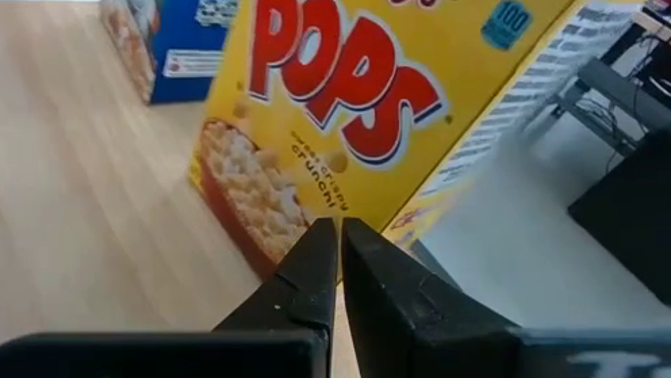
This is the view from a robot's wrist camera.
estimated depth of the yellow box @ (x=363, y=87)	9.6 centimeters
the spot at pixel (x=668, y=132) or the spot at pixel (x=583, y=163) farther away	The spot at pixel (x=583, y=163)
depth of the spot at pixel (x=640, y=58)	269.2 centimeters
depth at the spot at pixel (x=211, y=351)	3.4 centimeters
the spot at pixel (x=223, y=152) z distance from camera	14.2 centimeters
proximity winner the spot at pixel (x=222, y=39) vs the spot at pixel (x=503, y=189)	The spot at pixel (x=222, y=39)
